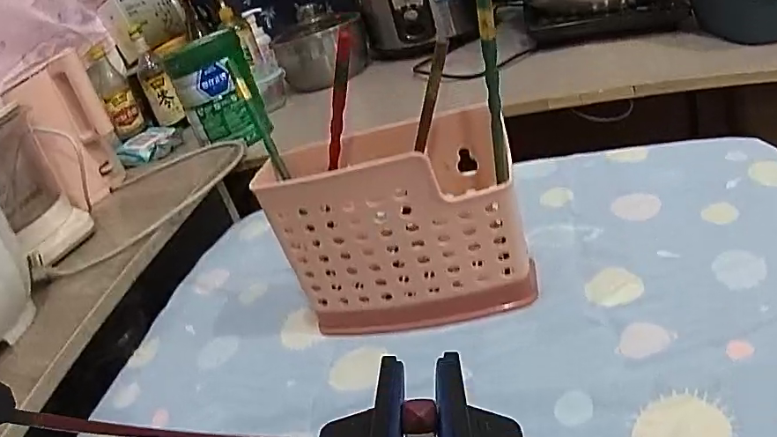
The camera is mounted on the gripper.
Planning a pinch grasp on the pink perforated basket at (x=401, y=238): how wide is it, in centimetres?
Approximately 18.2 centimetres
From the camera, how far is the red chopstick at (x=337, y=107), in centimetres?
Approximately 35.4 centimetres
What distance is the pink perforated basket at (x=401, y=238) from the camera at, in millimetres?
Approximately 394 millimetres
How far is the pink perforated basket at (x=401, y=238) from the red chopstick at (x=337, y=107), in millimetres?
Approximately 104 millimetres
